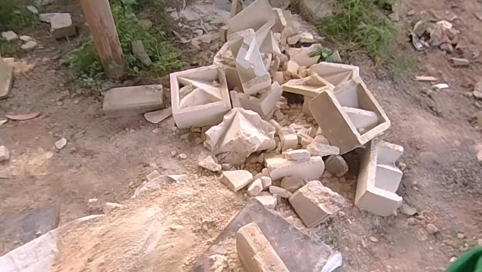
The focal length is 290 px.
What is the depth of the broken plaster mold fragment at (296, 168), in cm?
89.8
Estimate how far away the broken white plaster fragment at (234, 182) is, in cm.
88.1
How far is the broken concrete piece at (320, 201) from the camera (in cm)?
82.7
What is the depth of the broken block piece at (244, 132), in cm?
96.4
